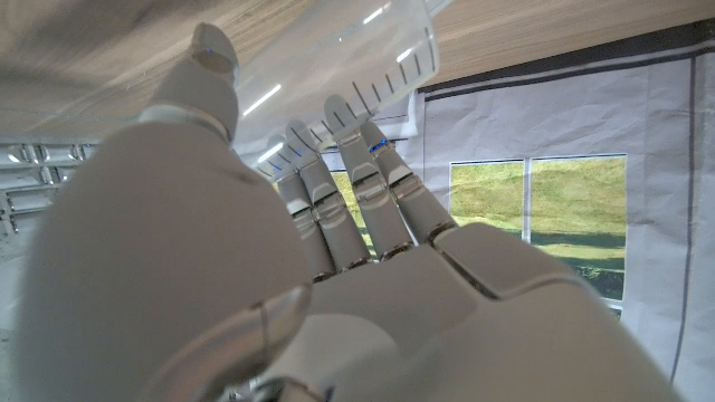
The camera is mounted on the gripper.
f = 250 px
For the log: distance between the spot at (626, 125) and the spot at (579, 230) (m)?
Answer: 0.144 metres or so.
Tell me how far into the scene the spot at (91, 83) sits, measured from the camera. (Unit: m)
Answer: It's roughly 0.309 metres from the lens.
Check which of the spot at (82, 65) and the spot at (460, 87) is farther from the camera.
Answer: The spot at (460, 87), by depth.
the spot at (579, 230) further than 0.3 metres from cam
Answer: Yes
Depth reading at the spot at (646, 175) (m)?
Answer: 0.340 metres.
